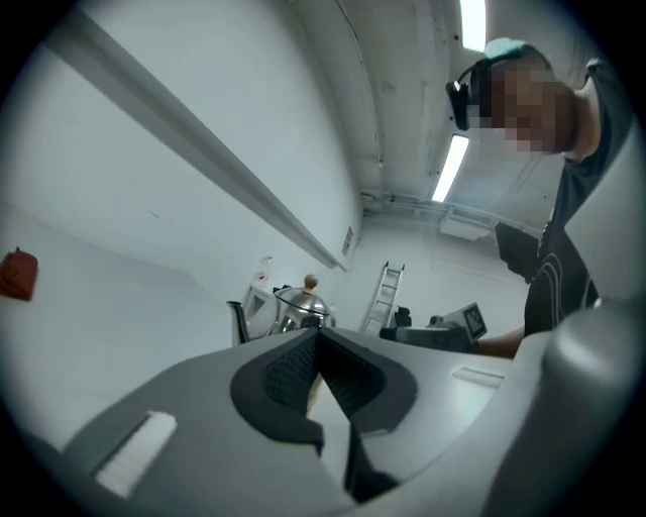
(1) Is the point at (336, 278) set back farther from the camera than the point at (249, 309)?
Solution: yes
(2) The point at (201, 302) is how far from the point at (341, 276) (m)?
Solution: ~2.96 m
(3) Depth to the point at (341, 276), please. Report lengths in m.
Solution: ~3.29 m
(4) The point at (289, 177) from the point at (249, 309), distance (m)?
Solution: ~1.17 m
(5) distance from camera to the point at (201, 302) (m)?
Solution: ~0.48 m
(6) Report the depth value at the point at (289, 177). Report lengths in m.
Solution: ~1.13 m
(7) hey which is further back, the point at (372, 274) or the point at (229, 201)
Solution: the point at (372, 274)
